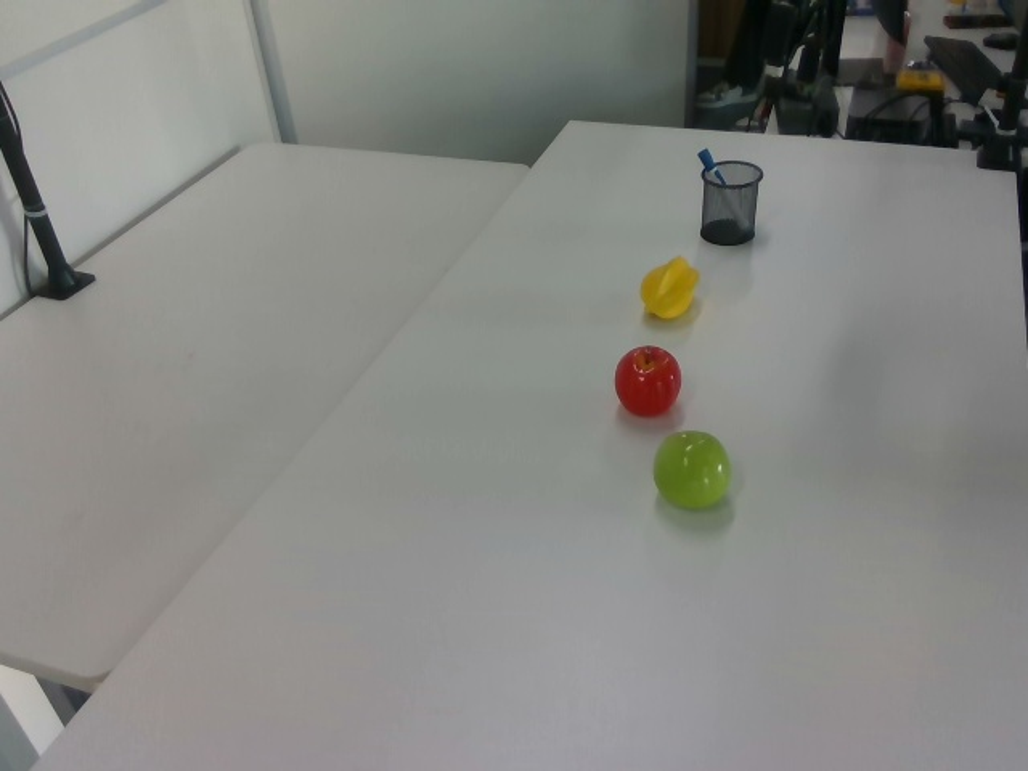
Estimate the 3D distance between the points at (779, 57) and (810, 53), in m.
0.120
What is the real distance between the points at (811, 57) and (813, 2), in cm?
8.9
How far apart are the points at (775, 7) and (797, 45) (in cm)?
5.4
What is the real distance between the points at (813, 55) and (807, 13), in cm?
8.9
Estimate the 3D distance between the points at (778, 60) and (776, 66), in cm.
2.1
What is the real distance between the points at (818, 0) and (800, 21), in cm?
4.0
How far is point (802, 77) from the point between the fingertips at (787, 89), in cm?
4.4
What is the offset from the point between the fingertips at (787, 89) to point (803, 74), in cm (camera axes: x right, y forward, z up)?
2.6, 2.6, 2.5
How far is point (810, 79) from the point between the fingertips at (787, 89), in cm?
4.5
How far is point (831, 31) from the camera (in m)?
1.136
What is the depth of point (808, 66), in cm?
114.9
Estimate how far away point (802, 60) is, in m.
1.150
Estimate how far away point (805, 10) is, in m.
1.053
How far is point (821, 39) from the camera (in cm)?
112.1
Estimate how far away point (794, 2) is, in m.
1.049
